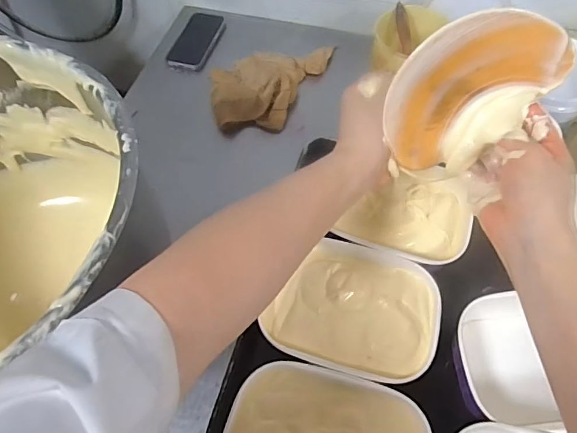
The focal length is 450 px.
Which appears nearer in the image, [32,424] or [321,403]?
[32,424]

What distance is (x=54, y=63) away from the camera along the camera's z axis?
43.1cm

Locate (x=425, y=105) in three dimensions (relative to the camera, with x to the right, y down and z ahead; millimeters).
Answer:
(111, -90, 354)

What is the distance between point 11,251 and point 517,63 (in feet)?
2.057

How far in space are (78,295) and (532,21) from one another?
14.59 inches

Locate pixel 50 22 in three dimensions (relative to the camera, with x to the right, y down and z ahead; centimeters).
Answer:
(-57.6, -47.2, 108.5)

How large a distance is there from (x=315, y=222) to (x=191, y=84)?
57.9 centimetres

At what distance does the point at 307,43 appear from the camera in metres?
0.886

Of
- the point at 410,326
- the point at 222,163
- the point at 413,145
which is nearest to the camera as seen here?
the point at 413,145

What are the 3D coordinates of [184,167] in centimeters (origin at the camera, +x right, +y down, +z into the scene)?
(-16.6, -8.0, 73.2)

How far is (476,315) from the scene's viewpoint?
1.536 feet

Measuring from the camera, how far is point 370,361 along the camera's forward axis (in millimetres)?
414

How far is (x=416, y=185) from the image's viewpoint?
498 millimetres

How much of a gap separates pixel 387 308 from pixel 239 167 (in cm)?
40.2

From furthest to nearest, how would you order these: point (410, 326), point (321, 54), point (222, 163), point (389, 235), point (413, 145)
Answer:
point (321, 54) > point (222, 163) > point (389, 235) > point (410, 326) > point (413, 145)

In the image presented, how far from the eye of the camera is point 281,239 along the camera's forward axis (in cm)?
31.3

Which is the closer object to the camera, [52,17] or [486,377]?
[486,377]

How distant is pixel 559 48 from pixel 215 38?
0.707 meters

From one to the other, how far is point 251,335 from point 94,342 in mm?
249

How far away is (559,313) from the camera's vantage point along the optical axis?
0.286 m

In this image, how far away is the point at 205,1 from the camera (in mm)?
925

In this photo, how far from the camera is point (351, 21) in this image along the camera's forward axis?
2.899 feet

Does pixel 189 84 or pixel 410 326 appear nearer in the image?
pixel 410 326
